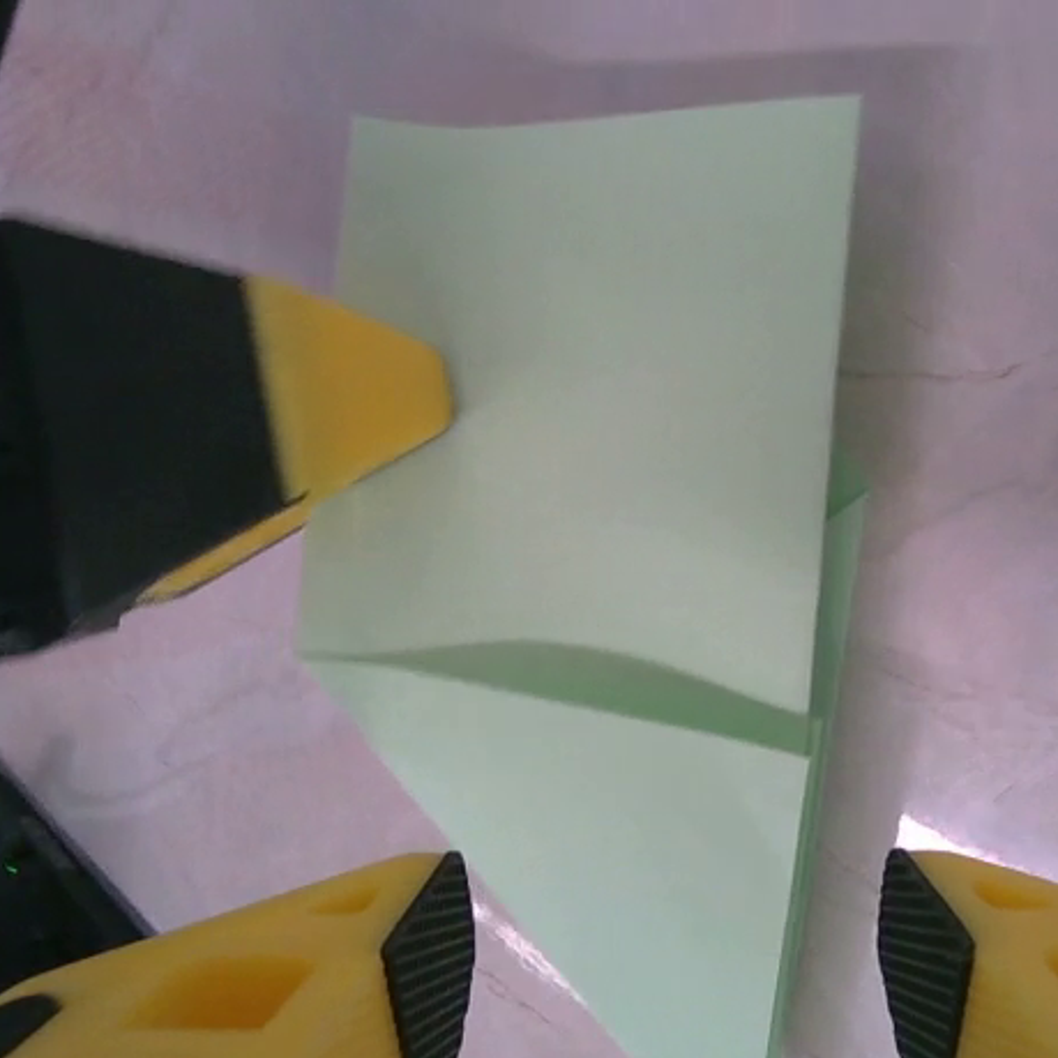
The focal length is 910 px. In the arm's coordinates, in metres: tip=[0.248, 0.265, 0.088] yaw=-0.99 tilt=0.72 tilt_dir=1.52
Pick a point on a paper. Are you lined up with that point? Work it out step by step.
Paper: pixel (570, 609)
Spot straight below the gripper: (939, 731)
Error right in the picture: about -0.057 m
Error up in the picture: about 0.022 m
Picture right, in the arm's axes = (cos(yaw), sin(yaw)) = (cos(-0.99), sin(-0.99)) = (0.549, -0.836)
Picture up, in the arm's axes = (-sin(yaw), cos(yaw)) = (0.836, 0.549)
Move = error right * picture right + error up * picture up = -0.057 * (0.549, -0.836) + 0.022 * (0.836, 0.549) = (-0.013, 0.060) m
Goal = tip + move = (0.248, 0.265) + (-0.013, 0.060) = (0.235, 0.325) m
Length of the move = sqrt((-0.013)^2 + 0.060^2) = 0.061 m
Lined up (within 0.02 m)? 0.061 >= 0.02, so no
